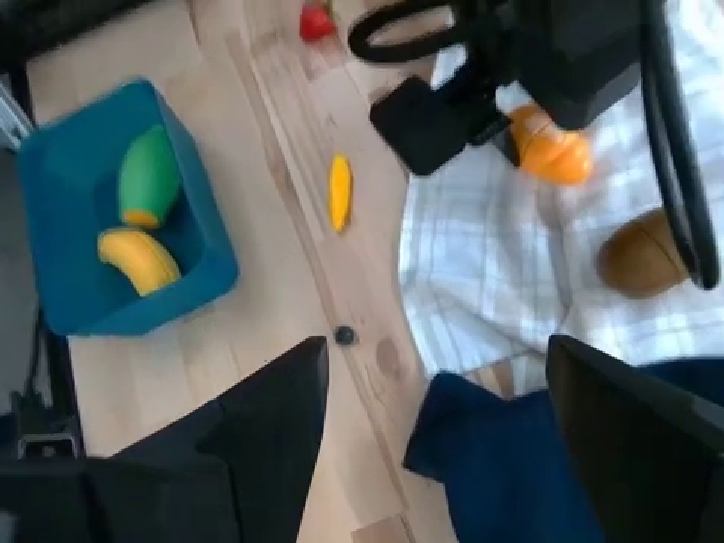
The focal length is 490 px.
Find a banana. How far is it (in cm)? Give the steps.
Pixel: (131, 251)
Endpoints: (125, 273), (154, 238)
Span in the image = sqrt((154 - 125)^2 + (273 - 238)^2) = 45 px
True span ≈ 3.5 cm
Depth = focal length * true span / span in the image = 490 * 3.5 / 45 = 38.1 cm
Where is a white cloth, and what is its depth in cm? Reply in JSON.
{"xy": [506, 233], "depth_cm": 36.7}
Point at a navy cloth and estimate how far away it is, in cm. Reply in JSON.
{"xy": [486, 447], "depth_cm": 28.6}
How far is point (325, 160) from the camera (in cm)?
41.8
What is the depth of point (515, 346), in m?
0.34
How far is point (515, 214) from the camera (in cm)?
36.9
